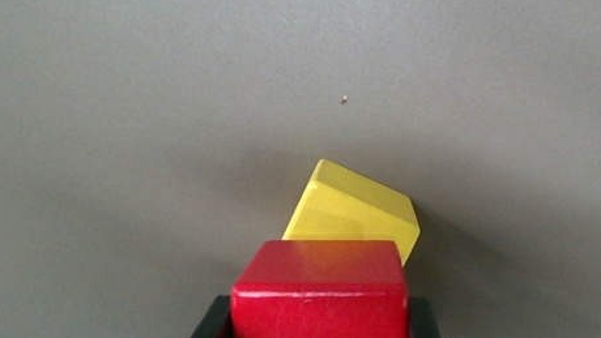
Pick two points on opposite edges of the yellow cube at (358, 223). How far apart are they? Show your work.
Real size ≈ 5.0 cm
Opposite edges: (300, 196), (413, 248)
Size in pixels = √((413 - 300)² + (248 - 196)²) = 124 px
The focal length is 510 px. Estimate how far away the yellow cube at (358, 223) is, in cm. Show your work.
Distance from the camera = focal length · real size / size in pixels = 510 · 5.0 / 124 = 20.6 cm
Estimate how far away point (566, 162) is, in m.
0.249
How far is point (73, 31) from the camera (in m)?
0.243
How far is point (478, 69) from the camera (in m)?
0.243
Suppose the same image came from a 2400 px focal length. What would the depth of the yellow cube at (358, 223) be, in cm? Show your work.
Distance from the camera = focal length · real size / size in pixels = 2400 · 5.0 / 124 = 96.8 cm
